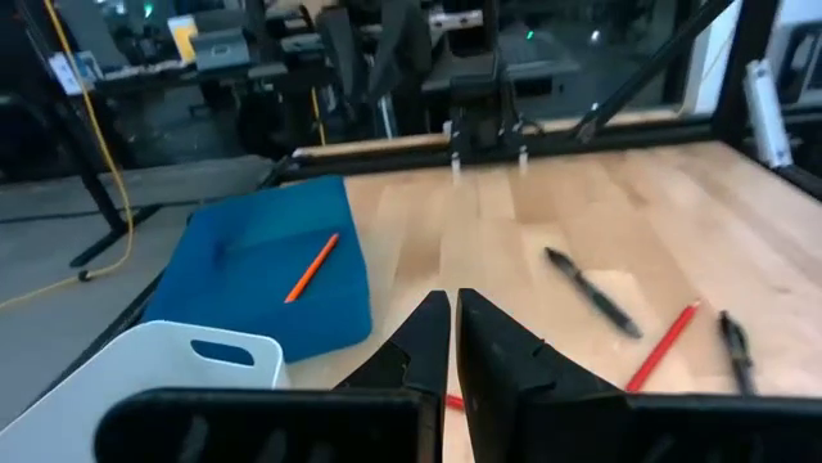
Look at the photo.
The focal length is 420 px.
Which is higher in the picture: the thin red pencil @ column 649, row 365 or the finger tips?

the finger tips

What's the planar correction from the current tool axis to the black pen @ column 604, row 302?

15.4 cm to the right / 12.3 cm down

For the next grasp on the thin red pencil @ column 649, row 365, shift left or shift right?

right

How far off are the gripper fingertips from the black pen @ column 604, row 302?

approx. 29.8 cm

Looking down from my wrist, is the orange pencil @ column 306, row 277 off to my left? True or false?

true

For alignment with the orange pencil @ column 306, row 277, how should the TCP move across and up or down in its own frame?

12.9 cm to the left / 14.1 cm down

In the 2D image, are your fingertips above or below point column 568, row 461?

above

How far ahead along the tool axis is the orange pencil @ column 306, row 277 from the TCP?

approx. 31.3 cm

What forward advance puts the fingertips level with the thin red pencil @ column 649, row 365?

approx. 15.7 cm

